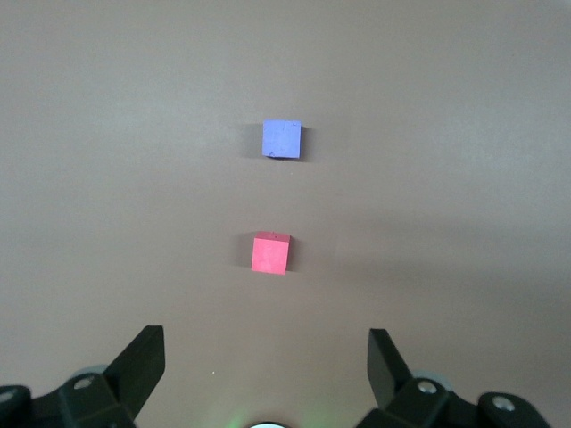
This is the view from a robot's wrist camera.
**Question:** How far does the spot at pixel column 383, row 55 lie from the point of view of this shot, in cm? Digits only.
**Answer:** 59.8

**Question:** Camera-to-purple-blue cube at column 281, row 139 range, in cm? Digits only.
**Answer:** 56.6

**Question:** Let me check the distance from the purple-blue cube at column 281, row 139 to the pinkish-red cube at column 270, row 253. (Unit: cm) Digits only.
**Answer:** 19.4

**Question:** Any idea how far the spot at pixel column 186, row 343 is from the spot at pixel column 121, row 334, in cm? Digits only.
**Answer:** 13.4

